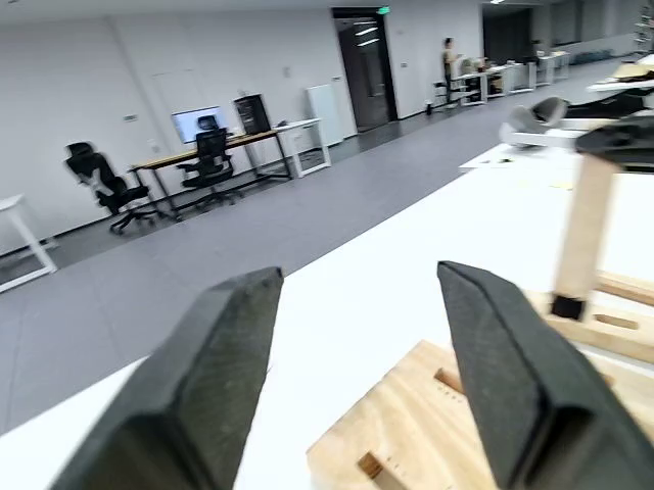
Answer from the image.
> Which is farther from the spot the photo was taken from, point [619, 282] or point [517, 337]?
point [619, 282]
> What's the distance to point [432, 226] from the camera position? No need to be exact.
0.58 metres
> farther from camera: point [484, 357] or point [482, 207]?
point [482, 207]
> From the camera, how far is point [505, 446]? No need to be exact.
0.06 metres
